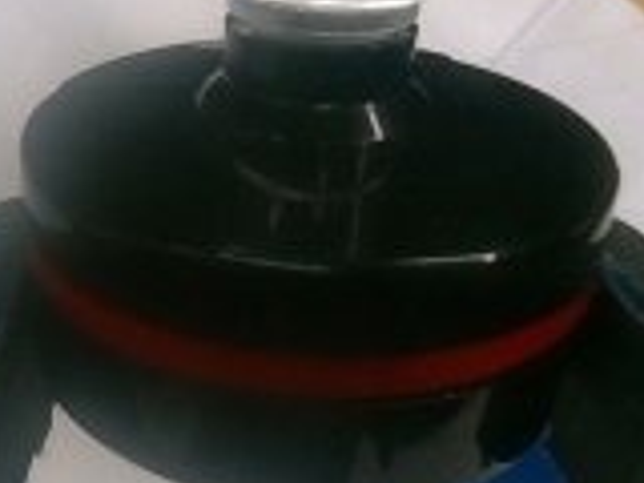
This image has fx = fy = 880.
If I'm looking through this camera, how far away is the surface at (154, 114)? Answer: Its depth is about 8.8 centimetres.
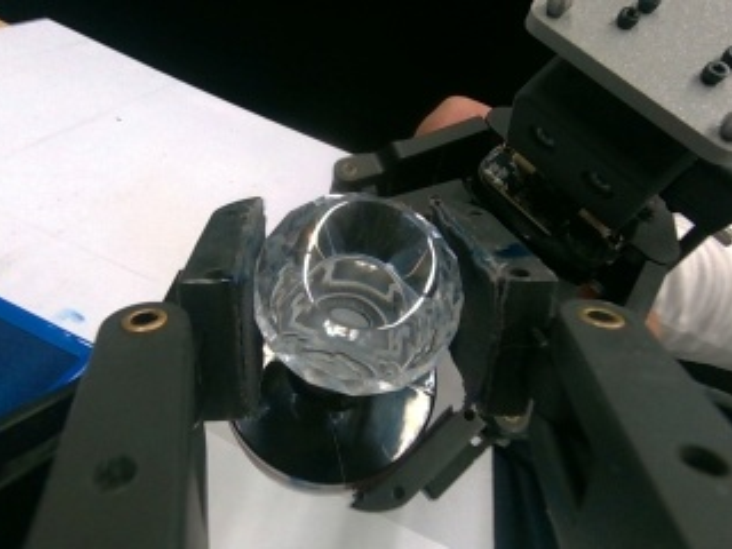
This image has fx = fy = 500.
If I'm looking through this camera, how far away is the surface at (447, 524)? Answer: Its depth is about 23.1 centimetres.
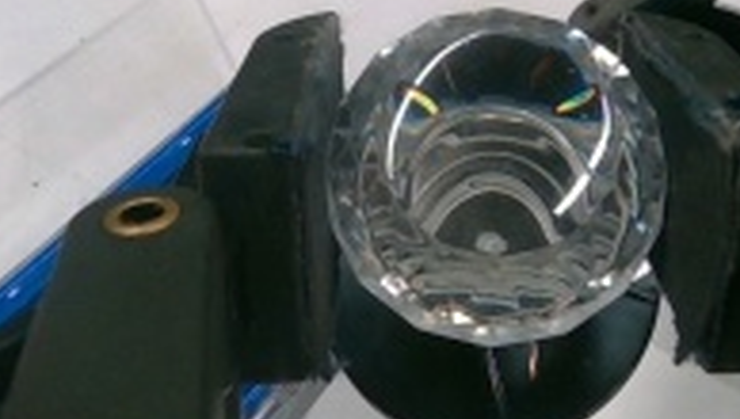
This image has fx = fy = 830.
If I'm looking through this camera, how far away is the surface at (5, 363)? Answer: Its depth is about 7.8 centimetres.
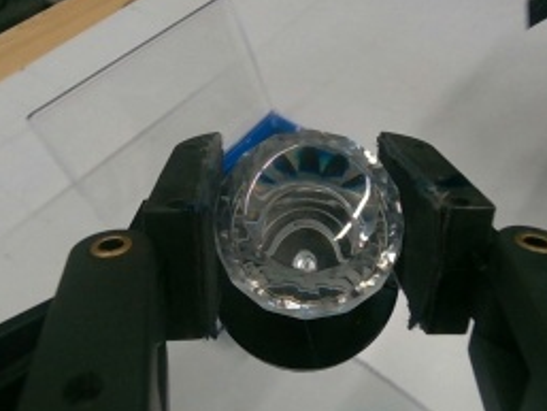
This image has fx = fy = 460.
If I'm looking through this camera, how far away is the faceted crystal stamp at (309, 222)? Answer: Its depth is about 9.8 centimetres.
